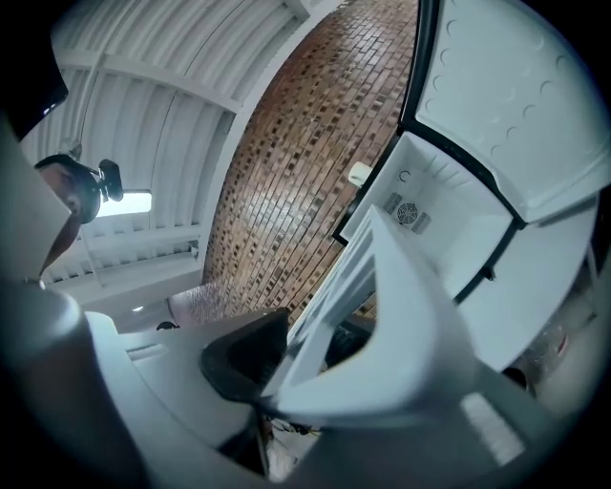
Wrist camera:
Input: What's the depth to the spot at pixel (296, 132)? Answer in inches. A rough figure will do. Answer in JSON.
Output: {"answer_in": 32}
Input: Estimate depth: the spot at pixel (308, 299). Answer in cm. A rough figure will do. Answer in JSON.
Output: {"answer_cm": 96}
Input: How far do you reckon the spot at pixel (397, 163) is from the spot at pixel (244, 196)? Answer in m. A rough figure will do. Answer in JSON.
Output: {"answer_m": 1.08}
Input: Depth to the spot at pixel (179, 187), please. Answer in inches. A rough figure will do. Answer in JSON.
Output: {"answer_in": 48}
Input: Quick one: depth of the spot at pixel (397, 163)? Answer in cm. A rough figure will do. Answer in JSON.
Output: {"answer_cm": 45}
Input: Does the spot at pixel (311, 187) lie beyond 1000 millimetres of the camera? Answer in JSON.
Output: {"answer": false}
